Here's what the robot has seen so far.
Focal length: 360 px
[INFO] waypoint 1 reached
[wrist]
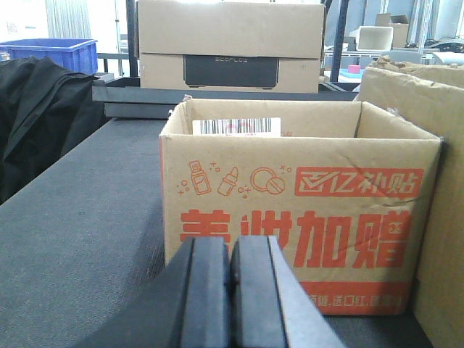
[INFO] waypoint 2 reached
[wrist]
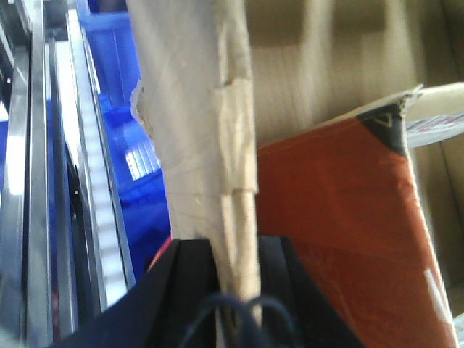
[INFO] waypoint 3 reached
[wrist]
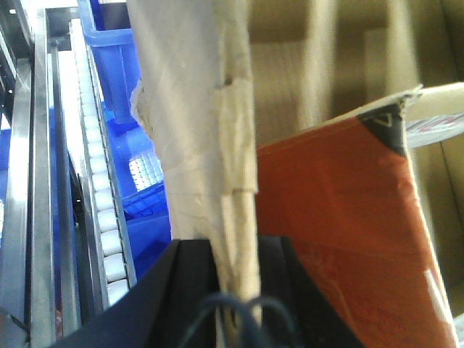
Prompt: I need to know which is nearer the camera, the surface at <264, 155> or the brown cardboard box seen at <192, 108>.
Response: The brown cardboard box seen at <192, 108>.

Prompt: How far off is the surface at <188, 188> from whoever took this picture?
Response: Approx. 0.138 m.

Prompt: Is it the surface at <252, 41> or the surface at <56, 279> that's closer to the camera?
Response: The surface at <252, 41>.

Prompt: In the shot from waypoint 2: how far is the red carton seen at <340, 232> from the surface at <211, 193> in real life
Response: Approx. 0.105 m.

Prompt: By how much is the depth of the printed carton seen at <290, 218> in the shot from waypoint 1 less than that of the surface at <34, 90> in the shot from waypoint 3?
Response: 0.290 m.

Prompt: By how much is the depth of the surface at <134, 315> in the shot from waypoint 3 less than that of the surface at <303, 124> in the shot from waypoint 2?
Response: 0.228 m.

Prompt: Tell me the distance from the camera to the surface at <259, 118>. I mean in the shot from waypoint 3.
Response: Approx. 0.300 m.

